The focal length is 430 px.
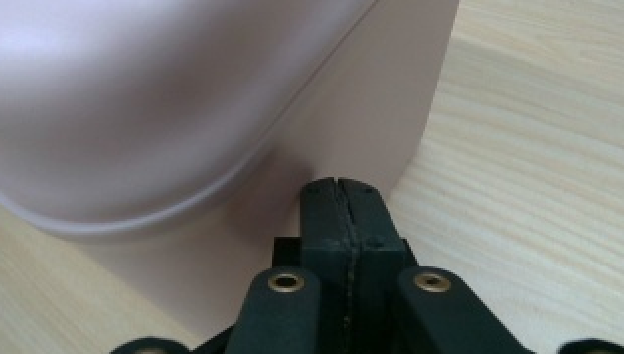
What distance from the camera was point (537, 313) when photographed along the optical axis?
0.174 metres

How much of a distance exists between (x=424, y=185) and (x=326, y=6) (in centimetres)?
14.4

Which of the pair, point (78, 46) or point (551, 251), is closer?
point (78, 46)

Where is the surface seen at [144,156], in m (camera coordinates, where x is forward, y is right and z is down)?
(0.074, -0.029, -0.004)

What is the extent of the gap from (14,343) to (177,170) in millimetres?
160

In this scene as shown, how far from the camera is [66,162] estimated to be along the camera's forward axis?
0.074 metres

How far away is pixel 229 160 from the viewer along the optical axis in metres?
0.078

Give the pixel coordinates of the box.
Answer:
[354,116]

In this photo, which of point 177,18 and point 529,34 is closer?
point 177,18

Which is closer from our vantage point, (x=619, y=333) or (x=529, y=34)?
(x=619, y=333)

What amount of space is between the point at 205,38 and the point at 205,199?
0.028 meters

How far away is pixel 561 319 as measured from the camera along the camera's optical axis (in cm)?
17.2

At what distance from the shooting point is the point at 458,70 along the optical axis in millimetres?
254

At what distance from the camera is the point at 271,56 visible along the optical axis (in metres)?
0.079

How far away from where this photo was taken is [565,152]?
21.8 centimetres

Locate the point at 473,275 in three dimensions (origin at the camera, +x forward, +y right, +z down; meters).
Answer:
(0.184, 0.069, 0.042)

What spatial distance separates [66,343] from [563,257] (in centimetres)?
21.4

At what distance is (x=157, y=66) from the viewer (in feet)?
0.224
